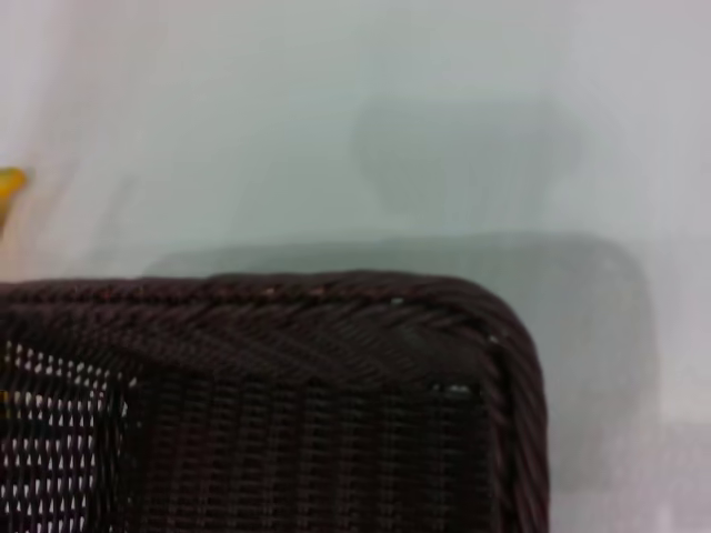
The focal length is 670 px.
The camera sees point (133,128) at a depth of 0.433 meters.
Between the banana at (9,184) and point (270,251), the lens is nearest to point (270,251).
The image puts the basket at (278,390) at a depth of 0.363 meters.
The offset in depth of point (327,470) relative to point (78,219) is -0.096 meters.
